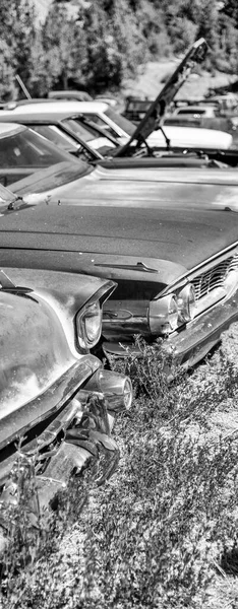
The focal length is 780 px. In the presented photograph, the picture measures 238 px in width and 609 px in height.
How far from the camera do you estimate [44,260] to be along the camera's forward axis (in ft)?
14.0

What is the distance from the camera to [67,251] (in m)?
4.36

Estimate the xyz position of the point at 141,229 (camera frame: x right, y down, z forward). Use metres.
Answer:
(0.14, -0.45, 4.69)

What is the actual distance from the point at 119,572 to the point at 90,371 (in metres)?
0.84

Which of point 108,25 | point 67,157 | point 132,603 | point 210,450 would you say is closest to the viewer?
point 132,603

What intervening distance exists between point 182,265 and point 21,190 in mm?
2166

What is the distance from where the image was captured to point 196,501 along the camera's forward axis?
10.6 ft

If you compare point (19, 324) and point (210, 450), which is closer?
point (19, 324)

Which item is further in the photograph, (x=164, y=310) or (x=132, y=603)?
(x=164, y=310)

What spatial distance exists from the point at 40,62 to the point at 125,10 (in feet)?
40.1

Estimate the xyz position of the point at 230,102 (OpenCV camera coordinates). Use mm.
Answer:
(3520, -6414, 24672)

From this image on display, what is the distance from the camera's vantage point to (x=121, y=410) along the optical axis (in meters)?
3.42

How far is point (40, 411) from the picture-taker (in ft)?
9.49

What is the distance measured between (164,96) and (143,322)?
625 cm

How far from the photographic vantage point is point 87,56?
1487 inches

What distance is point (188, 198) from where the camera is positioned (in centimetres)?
612

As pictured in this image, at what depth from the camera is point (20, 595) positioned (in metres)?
2.54

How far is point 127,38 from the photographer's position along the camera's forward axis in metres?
39.2

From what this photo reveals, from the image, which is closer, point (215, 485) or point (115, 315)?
point (215, 485)

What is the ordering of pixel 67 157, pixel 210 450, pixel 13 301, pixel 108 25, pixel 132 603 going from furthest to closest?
pixel 108 25 > pixel 67 157 > pixel 210 450 > pixel 13 301 > pixel 132 603

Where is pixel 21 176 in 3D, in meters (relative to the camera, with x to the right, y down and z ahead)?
(-0.79, -1.04, 6.33)

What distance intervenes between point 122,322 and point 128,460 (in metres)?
0.83

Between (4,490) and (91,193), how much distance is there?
3818mm
